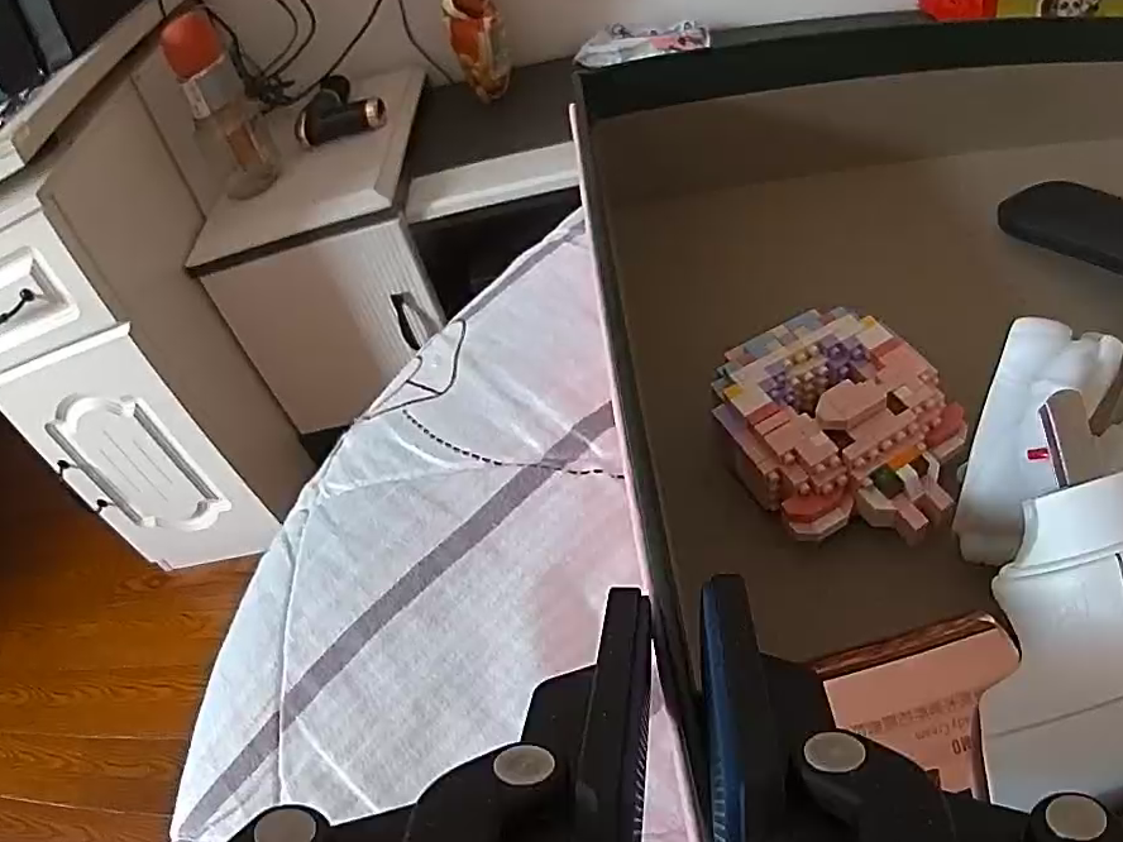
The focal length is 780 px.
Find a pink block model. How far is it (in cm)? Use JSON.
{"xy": [835, 419], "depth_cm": 16.6}
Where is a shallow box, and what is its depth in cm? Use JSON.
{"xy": [772, 173], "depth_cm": 25.7}
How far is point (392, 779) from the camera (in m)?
0.147
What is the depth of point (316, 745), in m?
0.153
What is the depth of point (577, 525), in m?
0.185
